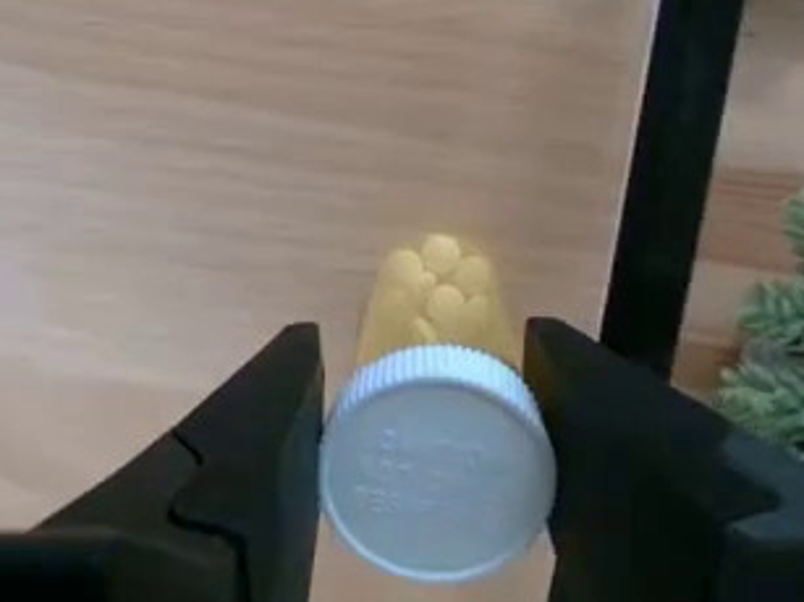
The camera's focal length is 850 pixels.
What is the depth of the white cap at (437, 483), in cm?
9.1
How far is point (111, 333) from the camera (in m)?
0.161
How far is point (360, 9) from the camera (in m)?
0.151
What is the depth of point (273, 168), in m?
0.155
